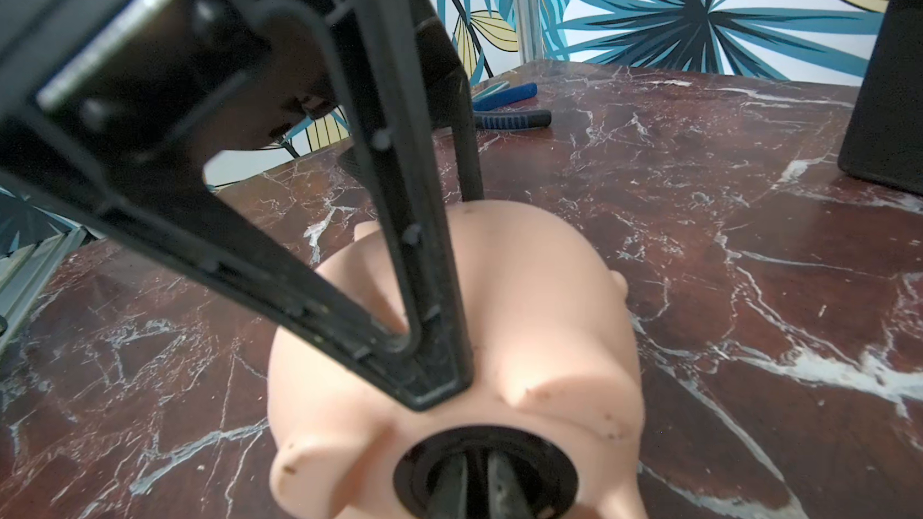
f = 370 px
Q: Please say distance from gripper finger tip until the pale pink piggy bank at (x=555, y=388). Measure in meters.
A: 0.036
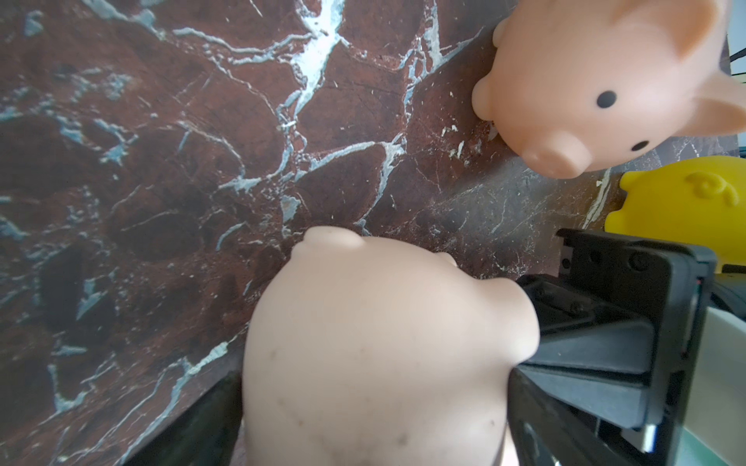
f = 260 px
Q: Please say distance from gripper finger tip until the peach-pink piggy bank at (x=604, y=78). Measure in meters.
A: 0.158
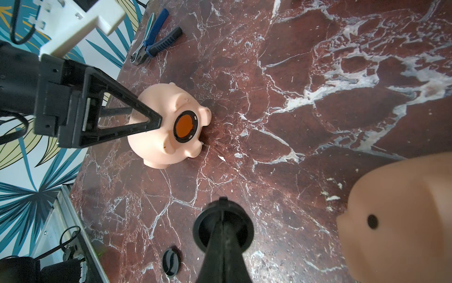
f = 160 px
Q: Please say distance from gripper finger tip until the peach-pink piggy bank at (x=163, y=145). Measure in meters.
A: 0.139
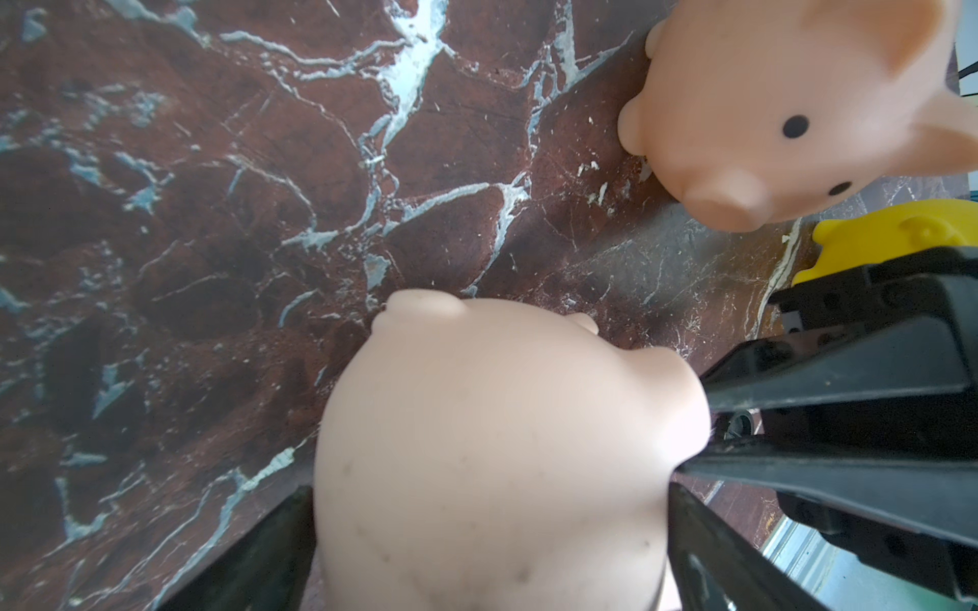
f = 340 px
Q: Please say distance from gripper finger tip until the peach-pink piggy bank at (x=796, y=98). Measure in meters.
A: 0.158
